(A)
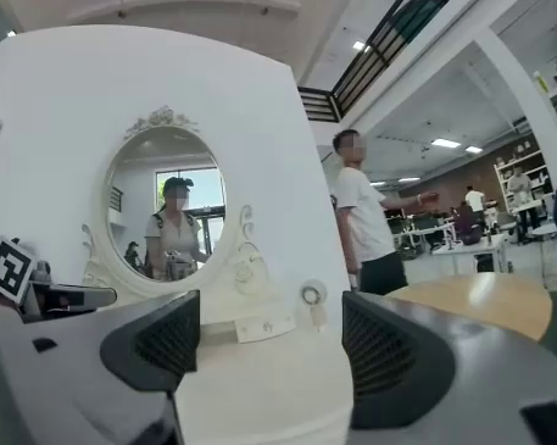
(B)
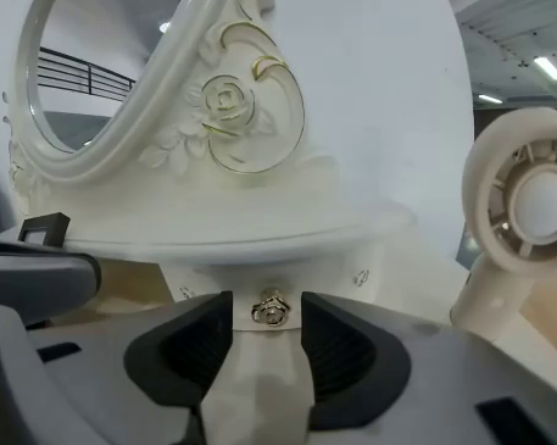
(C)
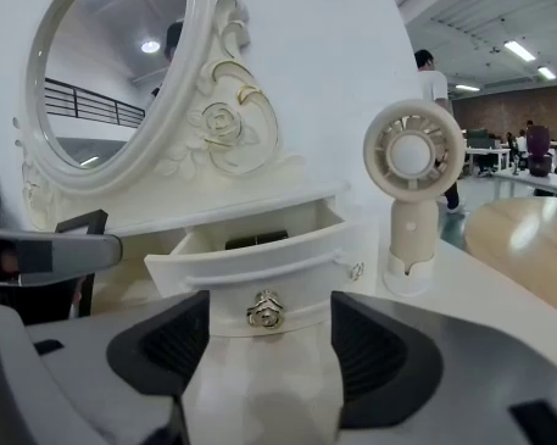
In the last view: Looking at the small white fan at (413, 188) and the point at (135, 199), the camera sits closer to the small white fan at (413, 188).
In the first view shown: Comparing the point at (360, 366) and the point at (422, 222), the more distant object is the point at (422, 222).
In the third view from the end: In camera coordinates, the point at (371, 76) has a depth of 7ft.
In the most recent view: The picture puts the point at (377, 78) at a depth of 1ft.
